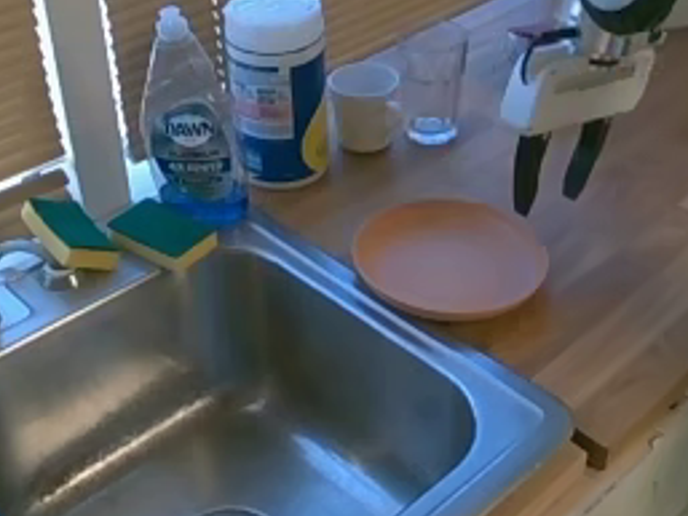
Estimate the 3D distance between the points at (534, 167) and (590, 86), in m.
0.093
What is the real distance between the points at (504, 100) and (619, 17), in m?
0.165
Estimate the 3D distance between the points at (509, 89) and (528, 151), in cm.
7.7
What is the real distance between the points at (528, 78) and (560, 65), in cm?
3.3
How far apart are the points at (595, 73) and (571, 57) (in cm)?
5.7
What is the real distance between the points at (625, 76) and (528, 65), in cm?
15.2
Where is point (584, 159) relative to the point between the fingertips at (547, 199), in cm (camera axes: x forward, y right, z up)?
0.8, 4.0, 4.1
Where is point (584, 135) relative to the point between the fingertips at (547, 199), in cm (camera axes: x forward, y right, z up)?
0.4, 3.9, 6.5
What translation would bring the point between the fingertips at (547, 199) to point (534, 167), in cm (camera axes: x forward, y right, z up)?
-6.5, -2.4, 3.6
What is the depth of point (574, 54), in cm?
98.6
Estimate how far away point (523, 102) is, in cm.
97.2
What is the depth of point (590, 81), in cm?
102.6
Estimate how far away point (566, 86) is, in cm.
99.9
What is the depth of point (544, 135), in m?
1.015
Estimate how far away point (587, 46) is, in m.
0.987
